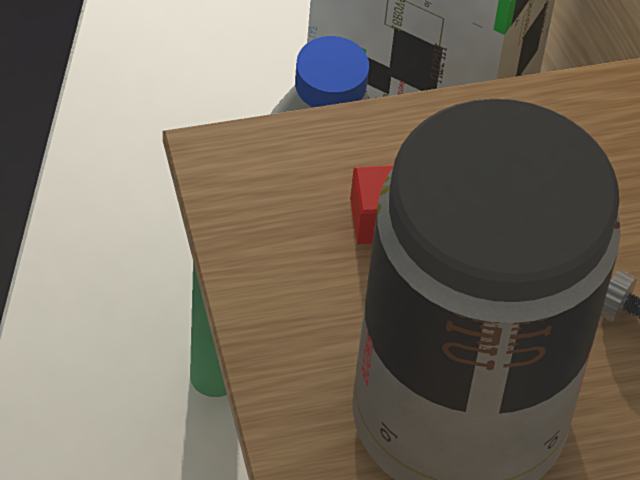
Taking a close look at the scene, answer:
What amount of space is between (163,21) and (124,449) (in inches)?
9.68

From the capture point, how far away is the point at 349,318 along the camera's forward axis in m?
0.92

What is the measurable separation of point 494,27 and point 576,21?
7.3cm

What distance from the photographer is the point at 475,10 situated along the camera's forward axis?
103.4cm

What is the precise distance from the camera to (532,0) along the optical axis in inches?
41.54

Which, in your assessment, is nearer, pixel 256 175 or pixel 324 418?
pixel 324 418

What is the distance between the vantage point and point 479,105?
2.608 feet

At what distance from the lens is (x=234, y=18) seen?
3.958 feet

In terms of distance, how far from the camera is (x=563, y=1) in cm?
110.3

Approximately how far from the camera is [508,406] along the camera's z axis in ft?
2.67

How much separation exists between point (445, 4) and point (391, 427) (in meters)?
0.26

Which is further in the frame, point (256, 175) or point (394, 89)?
point (394, 89)

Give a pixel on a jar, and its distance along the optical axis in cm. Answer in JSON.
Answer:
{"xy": [484, 293], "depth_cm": 76.3}

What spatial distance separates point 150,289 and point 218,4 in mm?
175

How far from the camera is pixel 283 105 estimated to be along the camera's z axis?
102.2 cm

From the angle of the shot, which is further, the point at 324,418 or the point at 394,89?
the point at 394,89

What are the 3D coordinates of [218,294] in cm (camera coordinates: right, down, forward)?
(-3.8, 2.1, 91.8)

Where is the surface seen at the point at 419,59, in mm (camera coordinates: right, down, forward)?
(44, -80, 1077)
